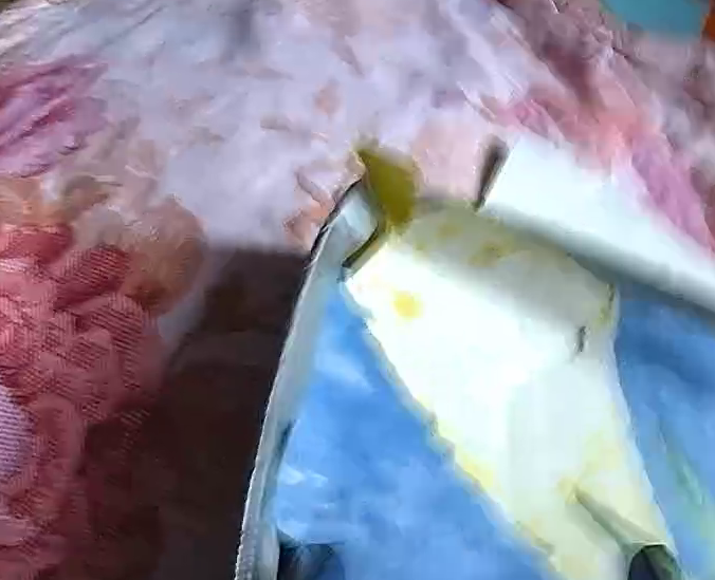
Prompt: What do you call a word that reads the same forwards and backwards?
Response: A palindrome

Prompt: How far is the spot at (596, 539) from me, looking through this camera? Measure in inches. Answer in JSON.
Response: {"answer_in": 6.4}

Prompt: What distance separates the point @ (392, 463) from the camera? Measure in inches. Answer in JSON.
Response: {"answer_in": 6.0}

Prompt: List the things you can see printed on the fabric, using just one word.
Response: Flowers

Prompt: The spot at (596, 539) is how far from the point @ (392, 463)? Measure in inches. Answer in JSON.
Response: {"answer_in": 2.5}

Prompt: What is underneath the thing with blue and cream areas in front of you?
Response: A floral fabric is under it.

Prompt: Need depth of the spot at (334, 449) from the camera. Measure in inches. Answer in JSON.
Response: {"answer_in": 5.8}

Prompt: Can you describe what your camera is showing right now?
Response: I see a blurry close-up of a blue and cream item with yellow marks and a pale edge, resting on fabric with a pink and red floral pattern.

